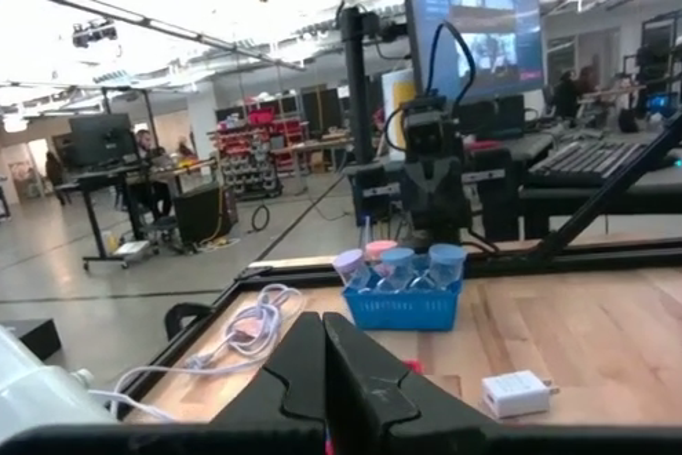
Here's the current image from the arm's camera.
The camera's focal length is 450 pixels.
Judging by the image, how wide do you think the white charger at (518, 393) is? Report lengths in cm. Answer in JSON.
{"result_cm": 4}
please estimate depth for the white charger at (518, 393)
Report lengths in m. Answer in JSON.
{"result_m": 0.40}
